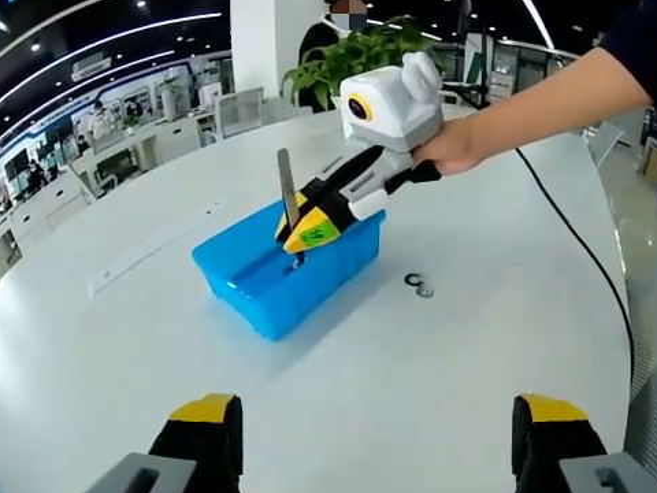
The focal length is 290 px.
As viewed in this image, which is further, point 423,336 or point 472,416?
point 423,336

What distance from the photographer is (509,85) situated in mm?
4218

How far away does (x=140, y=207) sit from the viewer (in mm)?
545

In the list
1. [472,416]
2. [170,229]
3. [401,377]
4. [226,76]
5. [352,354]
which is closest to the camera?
[472,416]

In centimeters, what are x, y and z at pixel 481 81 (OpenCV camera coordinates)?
(97.0, -115.7, 153.4)

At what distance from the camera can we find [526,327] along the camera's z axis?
204mm

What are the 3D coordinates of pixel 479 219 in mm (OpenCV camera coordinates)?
(208, -41, 363)

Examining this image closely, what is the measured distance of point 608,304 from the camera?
19.9 centimetres

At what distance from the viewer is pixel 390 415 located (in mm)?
165

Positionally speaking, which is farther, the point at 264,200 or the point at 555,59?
the point at 555,59

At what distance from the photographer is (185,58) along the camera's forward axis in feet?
14.331

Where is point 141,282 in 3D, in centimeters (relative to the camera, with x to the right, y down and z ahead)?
(-24.7, 4.0, 31.9)

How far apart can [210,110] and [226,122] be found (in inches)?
16.47

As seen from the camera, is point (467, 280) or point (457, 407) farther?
point (467, 280)

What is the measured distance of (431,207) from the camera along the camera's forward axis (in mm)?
400

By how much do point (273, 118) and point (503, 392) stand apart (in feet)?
10.301

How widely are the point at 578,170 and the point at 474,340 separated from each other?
738 millimetres

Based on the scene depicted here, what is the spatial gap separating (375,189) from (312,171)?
35.4 cm

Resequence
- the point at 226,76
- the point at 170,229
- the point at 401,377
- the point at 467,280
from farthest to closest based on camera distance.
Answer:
the point at 226,76
the point at 170,229
the point at 467,280
the point at 401,377

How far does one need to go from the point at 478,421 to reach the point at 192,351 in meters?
0.237

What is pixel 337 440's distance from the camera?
0.510 feet

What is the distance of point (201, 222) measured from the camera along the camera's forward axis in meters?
0.430

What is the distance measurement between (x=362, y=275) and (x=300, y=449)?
0.178m
